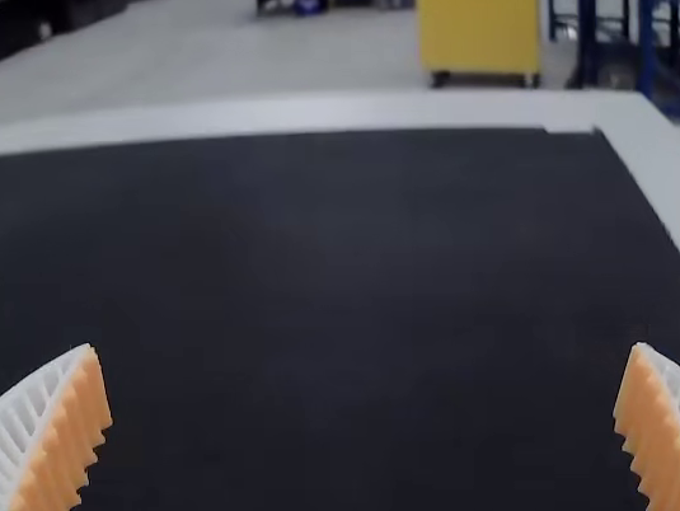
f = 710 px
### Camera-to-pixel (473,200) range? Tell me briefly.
Looks like 683 mm.

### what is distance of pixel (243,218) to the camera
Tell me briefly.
Depth: 682 mm.

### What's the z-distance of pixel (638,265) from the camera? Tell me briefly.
Roughly 541 mm.

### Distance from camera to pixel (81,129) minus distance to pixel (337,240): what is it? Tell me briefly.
That's about 462 mm.

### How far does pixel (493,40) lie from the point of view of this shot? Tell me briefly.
About 3924 mm from the camera.

